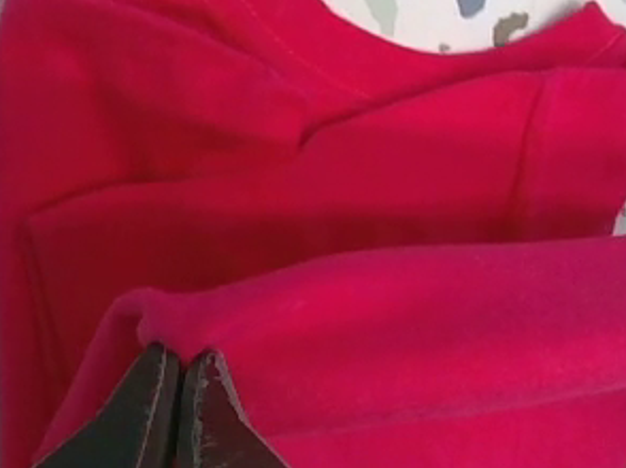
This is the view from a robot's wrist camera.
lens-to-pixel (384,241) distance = 11 in.
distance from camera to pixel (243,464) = 4 in.
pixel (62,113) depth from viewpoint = 8 in.
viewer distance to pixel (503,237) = 12 in.
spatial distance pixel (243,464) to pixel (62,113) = 5 in.
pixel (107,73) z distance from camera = 8 in.
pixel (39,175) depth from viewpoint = 8 in.
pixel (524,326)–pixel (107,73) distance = 5 in.
